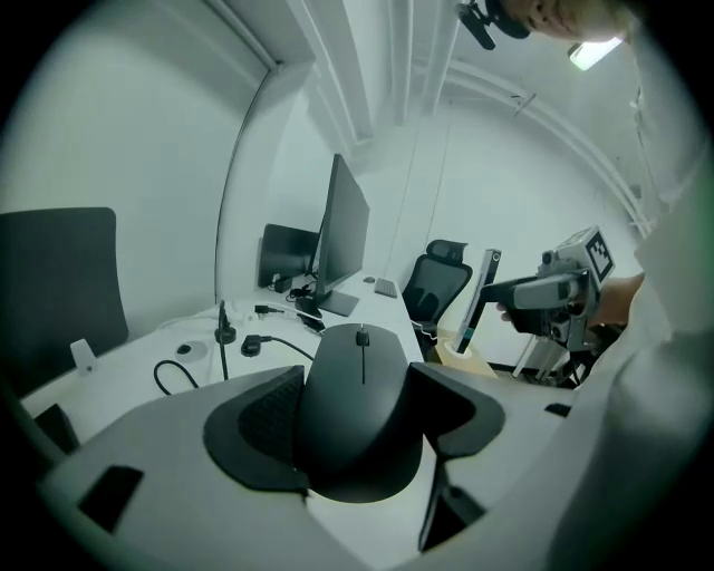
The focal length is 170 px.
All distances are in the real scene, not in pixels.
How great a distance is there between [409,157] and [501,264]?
1.405 metres

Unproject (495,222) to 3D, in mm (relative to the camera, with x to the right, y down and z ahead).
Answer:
(1356, -618, 1347)

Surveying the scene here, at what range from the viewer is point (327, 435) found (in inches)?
2.63

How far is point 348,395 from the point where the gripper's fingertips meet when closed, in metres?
0.031

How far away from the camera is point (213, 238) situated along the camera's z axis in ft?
1.753

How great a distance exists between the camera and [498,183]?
1.257 m

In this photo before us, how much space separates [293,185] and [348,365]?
79.1 centimetres

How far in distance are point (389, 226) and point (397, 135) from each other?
3.139ft

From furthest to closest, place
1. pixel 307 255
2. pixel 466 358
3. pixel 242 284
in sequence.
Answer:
pixel 466 358 > pixel 307 255 > pixel 242 284

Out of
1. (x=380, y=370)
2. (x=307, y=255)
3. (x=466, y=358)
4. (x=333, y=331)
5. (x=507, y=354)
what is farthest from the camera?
(x=507, y=354)

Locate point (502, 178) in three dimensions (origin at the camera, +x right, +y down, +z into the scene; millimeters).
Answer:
(1464, -1082, 1236)

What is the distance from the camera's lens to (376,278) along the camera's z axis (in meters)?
1.361

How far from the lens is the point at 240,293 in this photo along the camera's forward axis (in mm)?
594

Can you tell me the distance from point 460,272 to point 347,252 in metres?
0.845

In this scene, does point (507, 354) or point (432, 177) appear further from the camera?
point (507, 354)

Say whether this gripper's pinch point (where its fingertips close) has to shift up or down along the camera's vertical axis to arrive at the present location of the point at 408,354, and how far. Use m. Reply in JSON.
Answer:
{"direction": "down", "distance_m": 0.141}

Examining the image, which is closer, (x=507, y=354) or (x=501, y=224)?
(x=501, y=224)

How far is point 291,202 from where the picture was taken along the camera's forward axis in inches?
26.53

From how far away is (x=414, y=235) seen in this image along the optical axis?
4.890 feet

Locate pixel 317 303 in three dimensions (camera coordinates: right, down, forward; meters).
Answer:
(-0.150, 0.070, 0.584)

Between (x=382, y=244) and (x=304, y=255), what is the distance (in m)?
0.890

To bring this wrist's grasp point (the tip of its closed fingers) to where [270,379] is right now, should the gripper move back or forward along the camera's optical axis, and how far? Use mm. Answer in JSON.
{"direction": "back", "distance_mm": 34}

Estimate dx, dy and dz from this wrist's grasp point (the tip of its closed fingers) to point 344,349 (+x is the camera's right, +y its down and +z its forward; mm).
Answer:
(-19, -9, 0)

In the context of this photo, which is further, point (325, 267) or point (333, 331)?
point (325, 267)

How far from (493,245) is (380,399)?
1917mm

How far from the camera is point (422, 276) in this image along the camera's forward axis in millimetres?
1302

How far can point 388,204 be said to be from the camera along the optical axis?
146.4 cm
